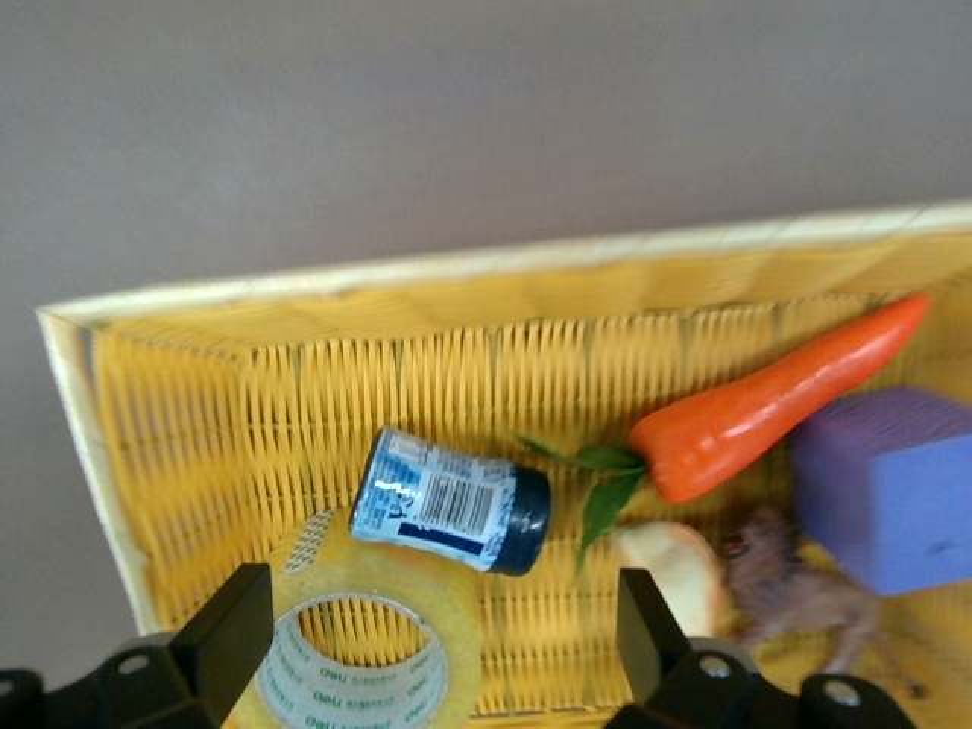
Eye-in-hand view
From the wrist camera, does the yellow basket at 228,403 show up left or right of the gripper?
left
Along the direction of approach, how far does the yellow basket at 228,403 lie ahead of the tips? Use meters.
0.11 m
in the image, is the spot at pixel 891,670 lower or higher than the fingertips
lower
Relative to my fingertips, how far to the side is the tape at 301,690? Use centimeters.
left 8 cm
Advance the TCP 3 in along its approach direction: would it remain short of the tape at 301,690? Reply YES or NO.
YES
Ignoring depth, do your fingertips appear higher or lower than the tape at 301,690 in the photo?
higher
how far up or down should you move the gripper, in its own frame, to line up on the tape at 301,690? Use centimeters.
down 11 cm
